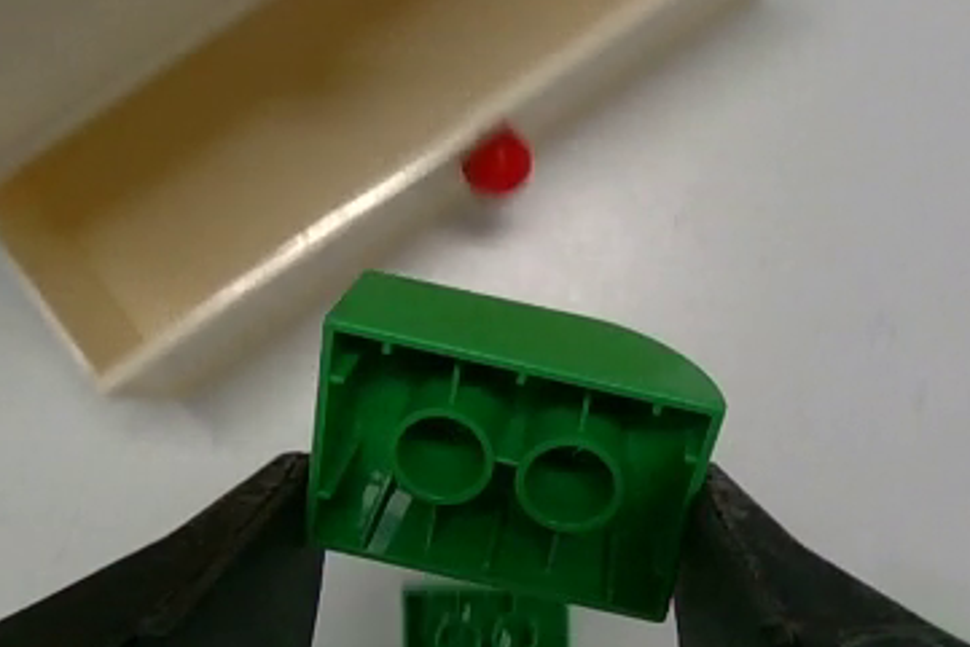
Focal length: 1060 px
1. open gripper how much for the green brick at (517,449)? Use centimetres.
4.8 cm
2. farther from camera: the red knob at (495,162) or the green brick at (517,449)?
The red knob
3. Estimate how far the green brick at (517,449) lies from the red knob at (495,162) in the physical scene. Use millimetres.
165 mm
